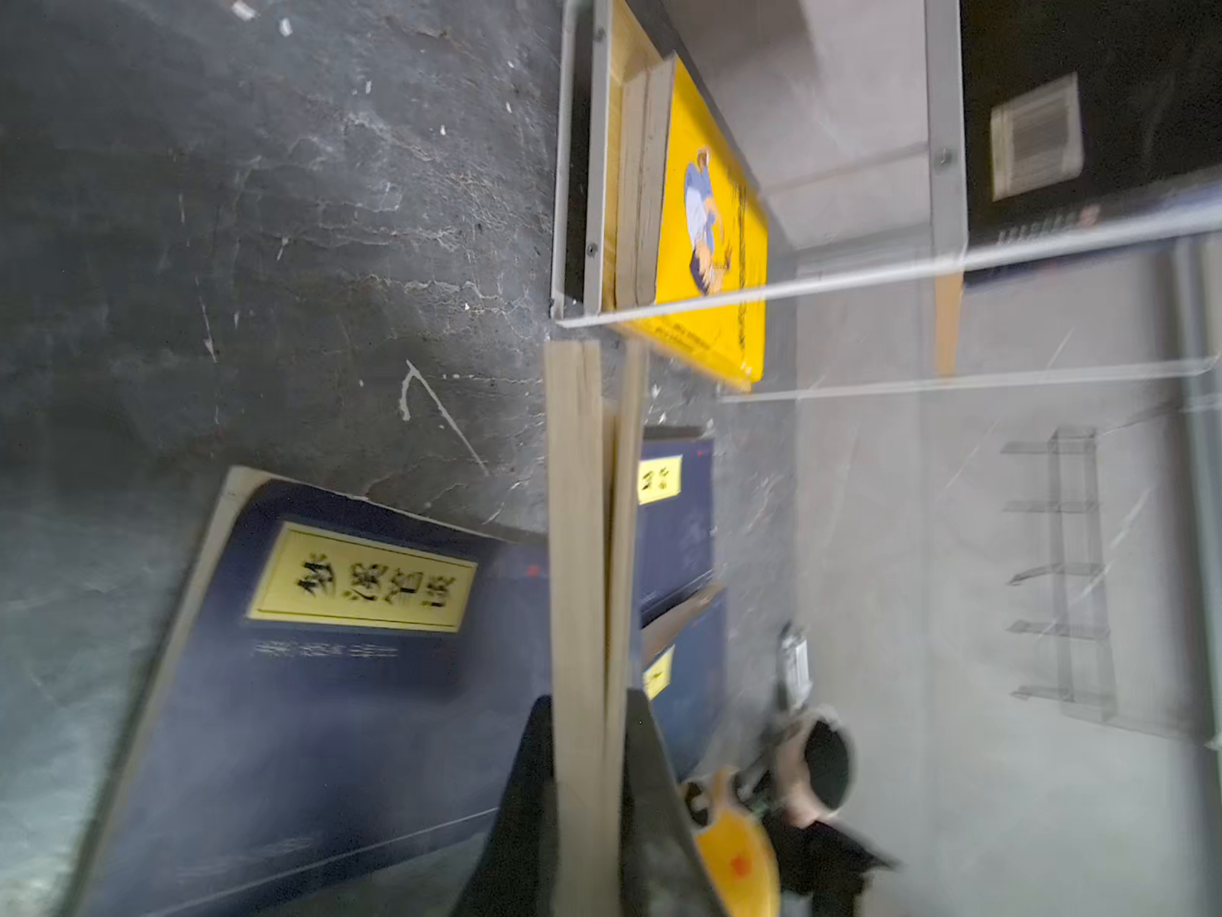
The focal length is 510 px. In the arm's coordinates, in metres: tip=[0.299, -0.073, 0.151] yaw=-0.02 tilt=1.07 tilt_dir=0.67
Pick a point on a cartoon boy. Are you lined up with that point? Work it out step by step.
Cartoon boy: pixel (702, 215)
Spot straight below the gripper: (266, 635)
Offset right in the picture ≈ 0.234 m
Offset up in the picture ≈ 0.223 m
Picture right, in the arm's axes = (cos(yaw), sin(yaw)) = (cos(-0.02), sin(-0.02)) = (1.000, -0.020)
Picture up, in the arm's axes = (-sin(yaw), cos(yaw)) = (0.020, 1.000)
Move = offset right × picture right + offset up × picture up = 0.234 × (1.000, -0.020) + 0.223 × (0.020, 1.000) = (0.238, 0.218) m
Target = tip + move = (0.299, -0.073) + (0.238, 0.218) = (0.537, 0.145) m
Distance to move = √(0.238² + 0.218²) = 0.323 m
Lined up (within 0.02 m)? 0.323 ≥ 0.02, so no
